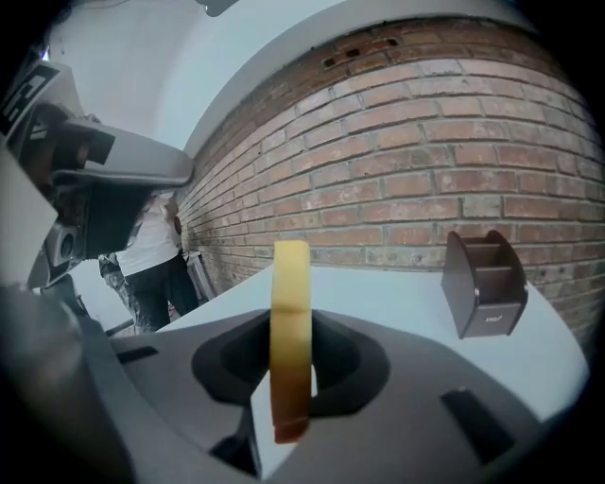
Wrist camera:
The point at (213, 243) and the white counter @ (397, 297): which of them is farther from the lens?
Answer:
point at (213, 243)
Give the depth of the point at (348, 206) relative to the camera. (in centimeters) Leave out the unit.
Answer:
35.7
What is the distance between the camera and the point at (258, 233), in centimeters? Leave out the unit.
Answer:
58.7
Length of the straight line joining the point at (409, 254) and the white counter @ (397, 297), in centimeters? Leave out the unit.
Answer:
12.2
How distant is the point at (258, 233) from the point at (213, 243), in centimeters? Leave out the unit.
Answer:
53.4
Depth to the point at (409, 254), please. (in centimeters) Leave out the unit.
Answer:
30.3
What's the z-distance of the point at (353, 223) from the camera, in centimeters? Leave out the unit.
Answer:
36.4
